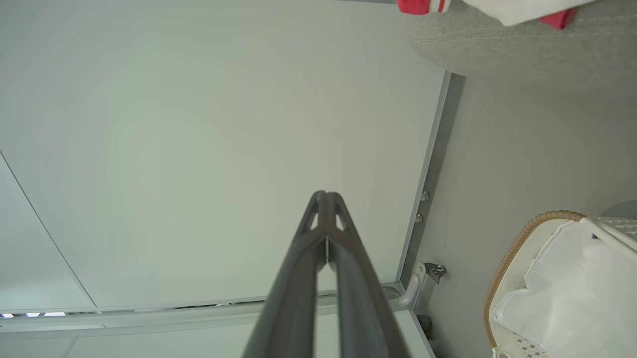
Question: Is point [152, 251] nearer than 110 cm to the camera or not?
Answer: Yes.

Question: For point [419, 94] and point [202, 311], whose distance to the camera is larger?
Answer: My answer is point [202, 311].

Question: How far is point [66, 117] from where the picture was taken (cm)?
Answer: 57.2 cm or so.

